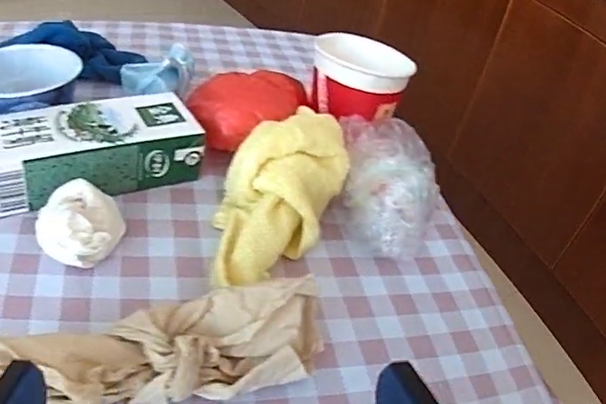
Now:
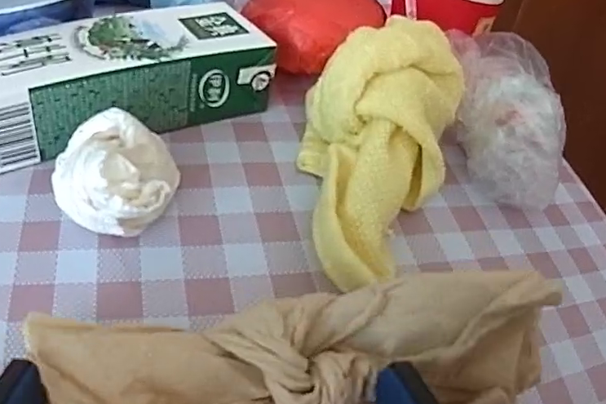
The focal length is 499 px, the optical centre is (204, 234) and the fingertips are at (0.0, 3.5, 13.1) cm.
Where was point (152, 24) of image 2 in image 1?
[115, 112]
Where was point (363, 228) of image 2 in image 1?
[243, 270]
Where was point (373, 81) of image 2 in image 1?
[265, 164]
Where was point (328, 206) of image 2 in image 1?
[219, 254]
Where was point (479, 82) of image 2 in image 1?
[365, 160]
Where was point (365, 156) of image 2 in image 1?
[252, 219]
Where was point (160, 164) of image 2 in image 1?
[109, 220]
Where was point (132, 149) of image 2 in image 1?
[89, 210]
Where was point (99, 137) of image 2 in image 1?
[68, 199]
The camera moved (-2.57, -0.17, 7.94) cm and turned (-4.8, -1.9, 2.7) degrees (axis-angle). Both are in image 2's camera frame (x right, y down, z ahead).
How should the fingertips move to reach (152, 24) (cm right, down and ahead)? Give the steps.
Match in image 1: (115, 112)
Lens distortion: too large to triangulate
Depth by eye ≈ 21.2 cm
Right of the camera ≈ -2.3 cm
Down from the camera ≈ -9.5 cm
From the fingertips = (right, down, depth) − fingertips = (-2.3, -9.5, 21.2) − (0.0, 3.5, 13.1) = (-2.3, -13.0, 8.1) cm
Between the fingers? no
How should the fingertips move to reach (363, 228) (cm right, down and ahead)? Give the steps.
Match in image 1: (243, 270)
Lens distortion: small
With the camera's turn undone = (243, 270) rotated by (4.8, 1.9, -2.7) degrees = (260, 226)
Parallax in x = 260 − 363 = -103 px
Pixels from centre = 260 − 204 = 56 px
Depth = (focal length × move right − pixels from centre × move ahead) ÷ parallax = (499 × (-2.57) − 56 × 7.94) ÷ (-103) = (-1282.43 − 444.64) ÷ (-103) = -1727.07 ÷ (-103) = 16.8 cm
Right of the camera ≈ 5.5 cm
Down from the camera ≈ -0.2 cm
From the fingertips = (right, down, depth) − fingertips = (5.5, -0.2, 16.8) − (0.0, 3.5, 13.1) = (5.5, -3.7, 3.7) cm
Between the fingers? no
